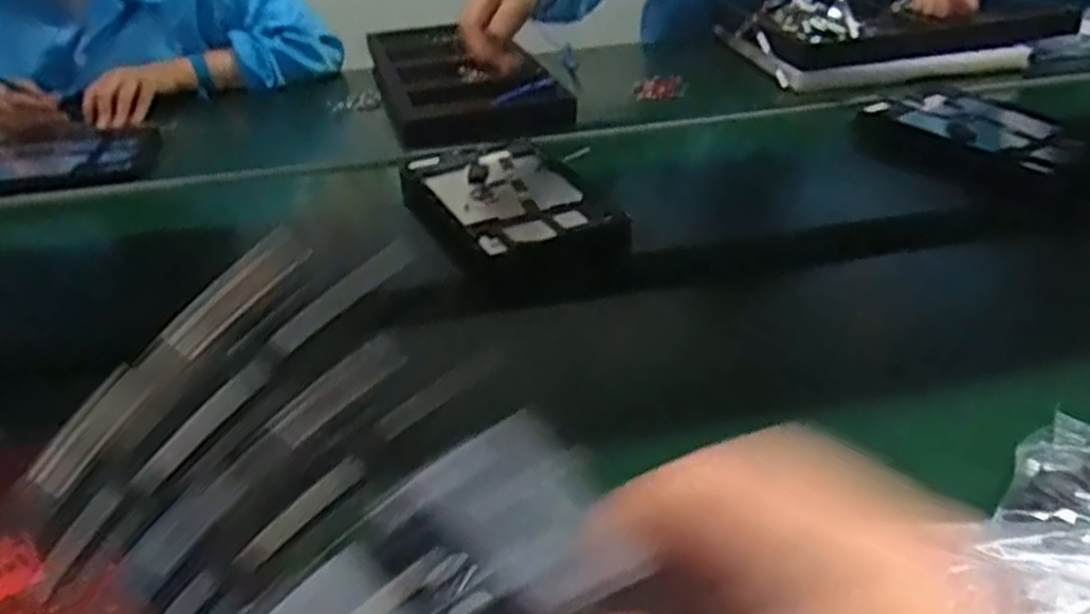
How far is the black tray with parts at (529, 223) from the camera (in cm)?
82.8
